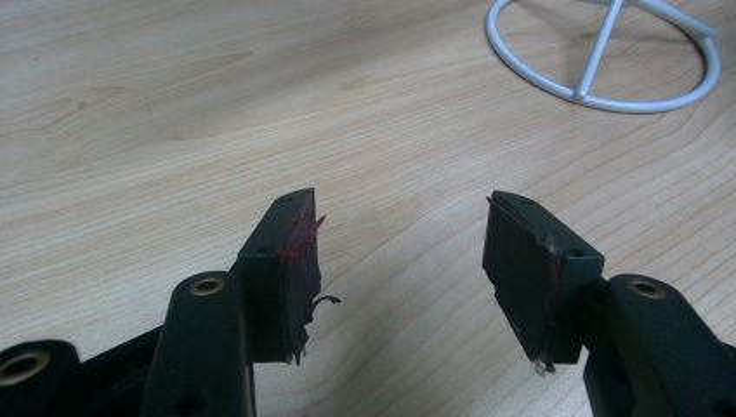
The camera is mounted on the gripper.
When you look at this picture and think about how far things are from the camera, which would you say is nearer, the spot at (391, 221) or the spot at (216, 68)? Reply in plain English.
That would be the spot at (391, 221).
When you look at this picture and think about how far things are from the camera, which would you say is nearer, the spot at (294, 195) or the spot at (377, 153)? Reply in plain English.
That would be the spot at (294, 195).
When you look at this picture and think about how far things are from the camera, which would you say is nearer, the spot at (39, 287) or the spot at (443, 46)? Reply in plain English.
That would be the spot at (39, 287).
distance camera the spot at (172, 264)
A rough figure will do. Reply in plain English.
The depth is 14 centimeters.
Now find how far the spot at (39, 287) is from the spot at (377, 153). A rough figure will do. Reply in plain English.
About 14 centimeters.
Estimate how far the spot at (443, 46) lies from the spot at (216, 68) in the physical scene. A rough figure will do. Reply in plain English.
Around 14 centimeters, point to point.
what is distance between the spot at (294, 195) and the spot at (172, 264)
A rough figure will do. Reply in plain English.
The distance is about 8 centimeters.
